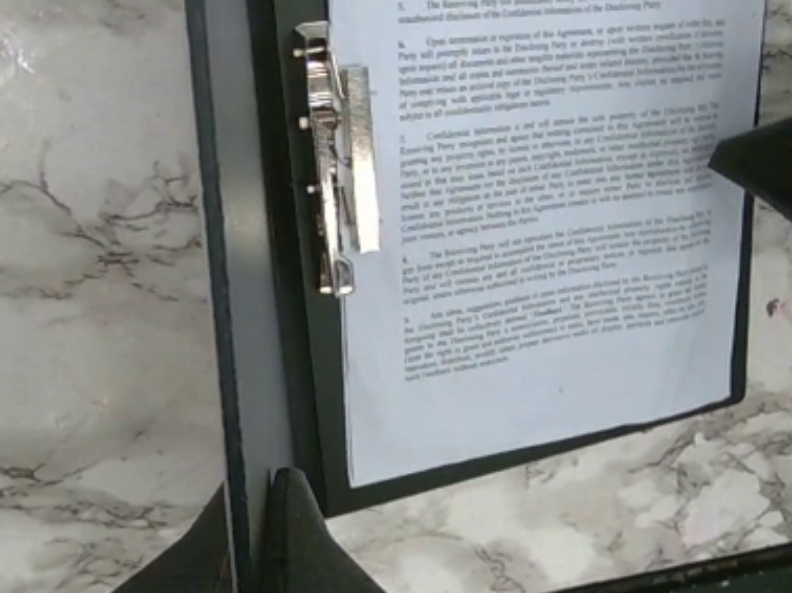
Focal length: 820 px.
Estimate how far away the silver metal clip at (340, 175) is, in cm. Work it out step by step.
True size ≈ 10.3 cm
Opposite edges: (327, 23), (351, 292)
Size in the image = √((351 - 327)² + (292 - 23)²) = 270 px
Depth = focal length · true size / size in the image = 820 · 10.3 / 270 = 31.3 cm
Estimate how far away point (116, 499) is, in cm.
33.6
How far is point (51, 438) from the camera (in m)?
0.321
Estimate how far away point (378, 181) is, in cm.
33.1
